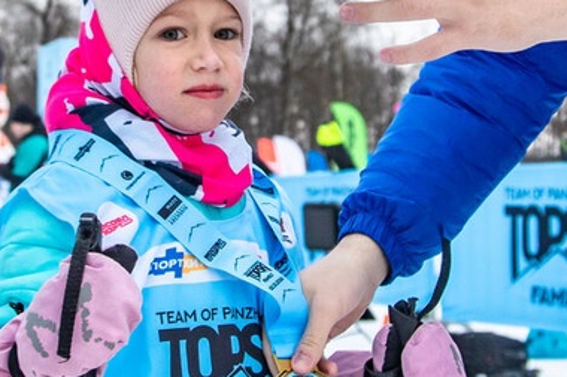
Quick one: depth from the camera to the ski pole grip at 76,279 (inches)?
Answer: 53.3 in
